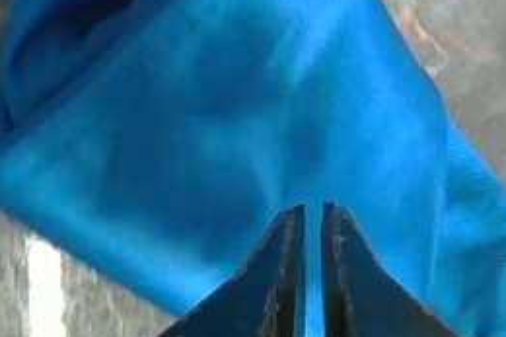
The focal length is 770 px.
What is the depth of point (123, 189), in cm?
14.4
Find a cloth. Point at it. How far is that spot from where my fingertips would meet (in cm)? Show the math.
Where the fingertips would meet: at (312, 227), depth ≈ 14.9 cm
Cloth: at (207, 71), depth ≈ 14.0 cm
Ahead = object depth - fingertip depth = 14.0 - 14.9 = -0.9 cm
Right of the fingertips ≈ -1.9 cm
Down from the fingertips ≈ -3.0 cm
Total distance = sqrt(ahead^2 + right^2 + down^2) = sqrt((-0.9)^2 + (-1.9)^2 + (-3.0)^2) = 3.7 cm
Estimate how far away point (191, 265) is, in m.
0.16
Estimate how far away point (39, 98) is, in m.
0.13
